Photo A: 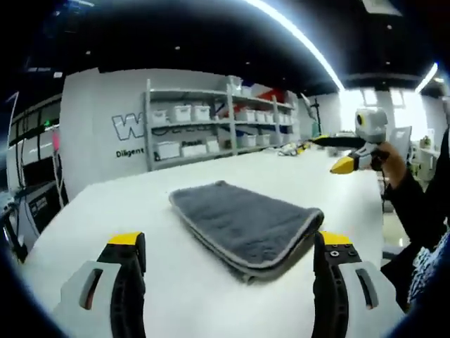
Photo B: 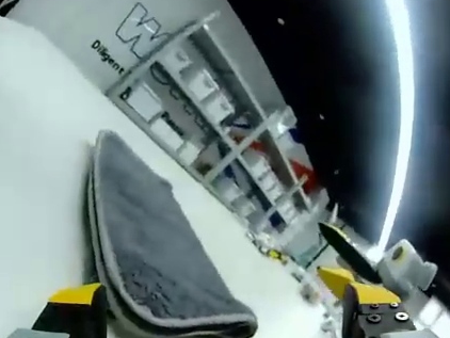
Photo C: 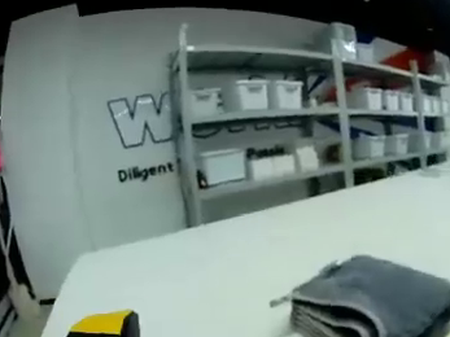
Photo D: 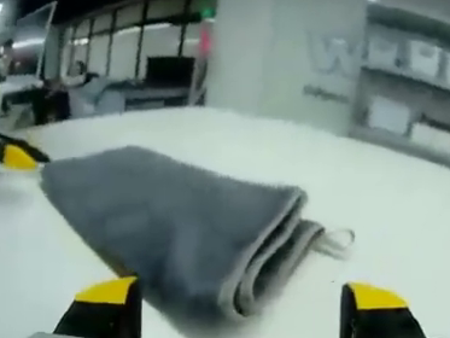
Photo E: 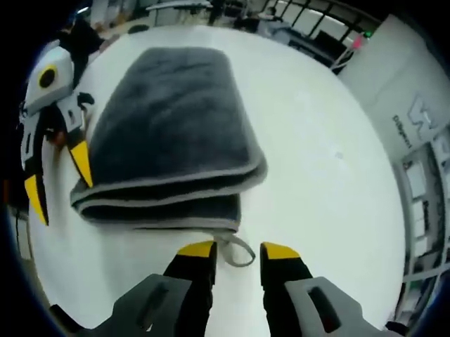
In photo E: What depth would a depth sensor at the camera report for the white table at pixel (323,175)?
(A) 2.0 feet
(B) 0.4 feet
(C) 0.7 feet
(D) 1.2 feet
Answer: (C)
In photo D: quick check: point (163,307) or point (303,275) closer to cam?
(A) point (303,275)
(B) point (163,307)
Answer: (B)
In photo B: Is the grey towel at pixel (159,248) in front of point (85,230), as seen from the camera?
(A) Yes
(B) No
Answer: (B)
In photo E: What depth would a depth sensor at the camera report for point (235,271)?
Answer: 0.4 feet
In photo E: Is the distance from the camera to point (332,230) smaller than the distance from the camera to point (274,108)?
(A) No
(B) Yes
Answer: (B)
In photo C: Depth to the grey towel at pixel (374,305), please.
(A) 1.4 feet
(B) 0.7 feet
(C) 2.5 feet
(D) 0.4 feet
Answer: (B)
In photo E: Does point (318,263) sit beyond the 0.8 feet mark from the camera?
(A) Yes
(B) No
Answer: (B)
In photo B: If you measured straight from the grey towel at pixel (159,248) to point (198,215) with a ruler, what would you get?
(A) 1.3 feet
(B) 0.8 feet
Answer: (A)
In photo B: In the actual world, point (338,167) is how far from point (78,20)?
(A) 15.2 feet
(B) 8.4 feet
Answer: (A)
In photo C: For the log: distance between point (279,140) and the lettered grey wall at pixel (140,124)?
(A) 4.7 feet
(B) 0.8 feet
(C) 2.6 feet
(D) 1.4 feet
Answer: (A)
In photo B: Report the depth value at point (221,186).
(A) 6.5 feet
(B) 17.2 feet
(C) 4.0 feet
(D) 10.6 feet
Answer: (D)
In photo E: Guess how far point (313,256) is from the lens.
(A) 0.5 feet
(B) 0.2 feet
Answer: (A)
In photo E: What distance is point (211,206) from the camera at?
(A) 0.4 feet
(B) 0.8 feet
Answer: (A)
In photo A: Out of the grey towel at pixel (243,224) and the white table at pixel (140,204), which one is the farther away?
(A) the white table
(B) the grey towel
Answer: (A)
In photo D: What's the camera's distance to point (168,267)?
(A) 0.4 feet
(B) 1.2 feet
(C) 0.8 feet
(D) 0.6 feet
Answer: (D)
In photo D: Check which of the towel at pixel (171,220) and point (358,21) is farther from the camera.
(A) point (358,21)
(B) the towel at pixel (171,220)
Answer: (A)
